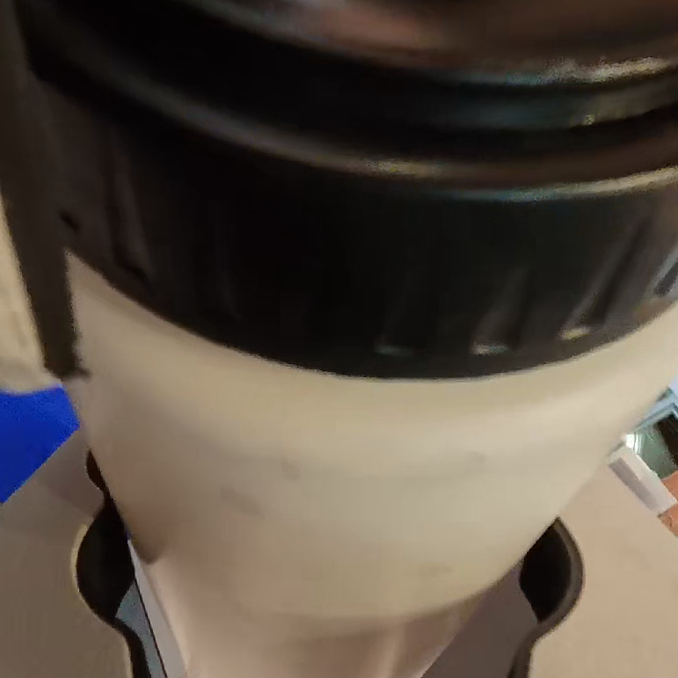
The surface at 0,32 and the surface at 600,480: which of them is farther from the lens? the surface at 600,480
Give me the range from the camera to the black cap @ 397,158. 0.04 metres
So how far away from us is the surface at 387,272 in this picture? 0.04 metres
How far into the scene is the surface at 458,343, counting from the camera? 0.05 metres
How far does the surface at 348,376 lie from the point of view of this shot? 0.05 metres
